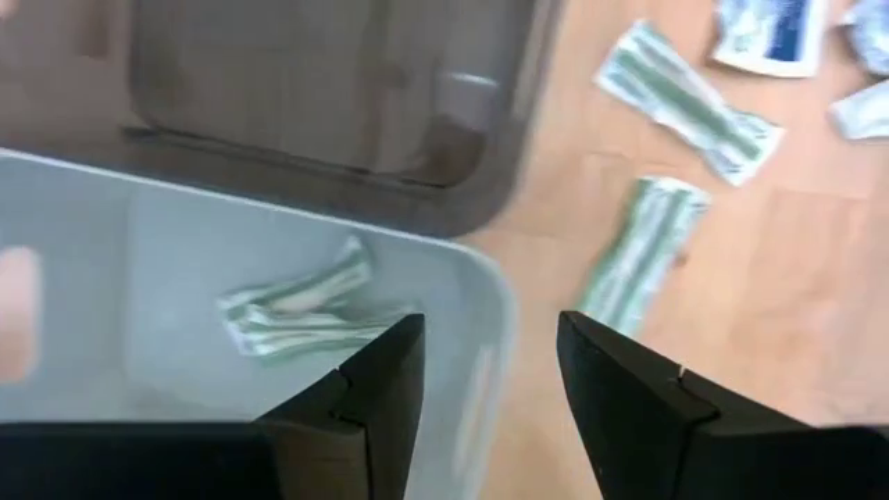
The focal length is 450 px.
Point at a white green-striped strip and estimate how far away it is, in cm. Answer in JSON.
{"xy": [668, 207], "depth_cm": 21.8}
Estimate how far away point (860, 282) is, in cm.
22.2
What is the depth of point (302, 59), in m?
0.210
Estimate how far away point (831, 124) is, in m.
0.209
